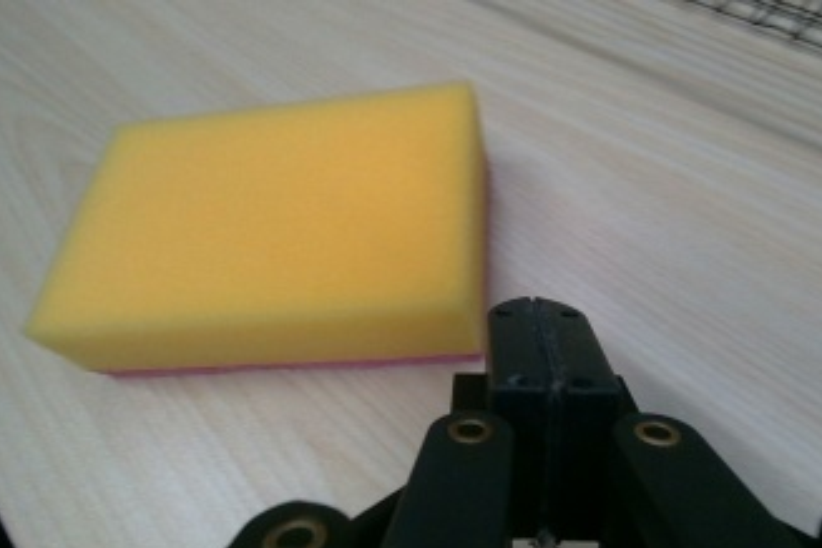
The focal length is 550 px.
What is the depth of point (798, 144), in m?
0.16
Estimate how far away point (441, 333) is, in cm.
11.8
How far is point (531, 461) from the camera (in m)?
0.08
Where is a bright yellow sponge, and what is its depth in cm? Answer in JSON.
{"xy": [262, 219], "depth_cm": 13.4}
